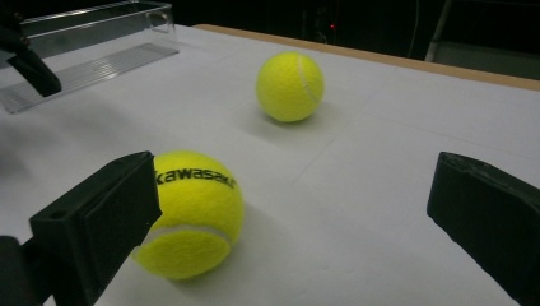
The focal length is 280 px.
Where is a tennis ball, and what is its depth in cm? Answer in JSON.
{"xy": [194, 232], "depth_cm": 12.4}
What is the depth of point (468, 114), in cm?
28.2
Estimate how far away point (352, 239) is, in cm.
17.3
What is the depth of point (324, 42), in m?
1.811
